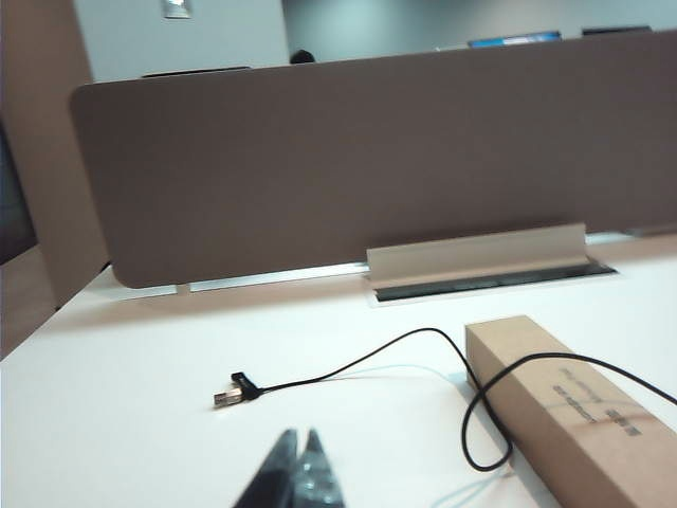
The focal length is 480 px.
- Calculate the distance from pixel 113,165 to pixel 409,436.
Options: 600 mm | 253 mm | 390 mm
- 600 mm
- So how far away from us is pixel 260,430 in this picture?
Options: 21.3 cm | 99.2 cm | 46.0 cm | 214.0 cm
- 46.0 cm
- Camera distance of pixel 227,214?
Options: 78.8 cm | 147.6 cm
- 78.8 cm
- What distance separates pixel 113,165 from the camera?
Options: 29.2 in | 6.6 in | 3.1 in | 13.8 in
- 29.2 in
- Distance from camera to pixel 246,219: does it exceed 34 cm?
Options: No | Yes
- Yes
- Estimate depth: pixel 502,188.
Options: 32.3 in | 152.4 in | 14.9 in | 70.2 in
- 32.3 in
